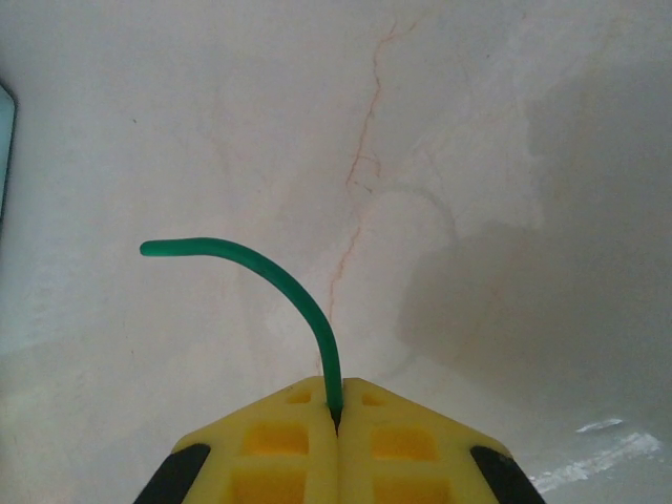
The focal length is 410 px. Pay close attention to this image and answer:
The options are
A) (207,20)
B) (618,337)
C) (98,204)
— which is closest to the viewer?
(618,337)

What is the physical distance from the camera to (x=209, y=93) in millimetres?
119

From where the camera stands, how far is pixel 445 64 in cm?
8.6

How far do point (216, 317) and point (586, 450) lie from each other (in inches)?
4.33

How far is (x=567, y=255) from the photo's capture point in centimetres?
8.3

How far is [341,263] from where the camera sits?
11.0 cm

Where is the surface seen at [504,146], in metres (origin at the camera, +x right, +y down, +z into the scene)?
(0.035, -0.022, 0.084)

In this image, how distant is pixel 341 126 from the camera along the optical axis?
101 mm

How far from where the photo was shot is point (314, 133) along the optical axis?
0.105m

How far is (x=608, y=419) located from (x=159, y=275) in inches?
5.55

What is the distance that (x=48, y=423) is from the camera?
237 mm

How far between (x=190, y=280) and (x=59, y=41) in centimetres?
10.1

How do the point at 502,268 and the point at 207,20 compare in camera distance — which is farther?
the point at 207,20

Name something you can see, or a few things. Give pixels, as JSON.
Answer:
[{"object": "green wire", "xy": [299, 294]}]

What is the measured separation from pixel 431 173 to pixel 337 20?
4.2 centimetres

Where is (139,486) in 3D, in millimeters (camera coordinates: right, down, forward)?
(-95, 114, 198)

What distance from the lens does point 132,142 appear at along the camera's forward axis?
14.2 centimetres

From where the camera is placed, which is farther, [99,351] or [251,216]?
[99,351]
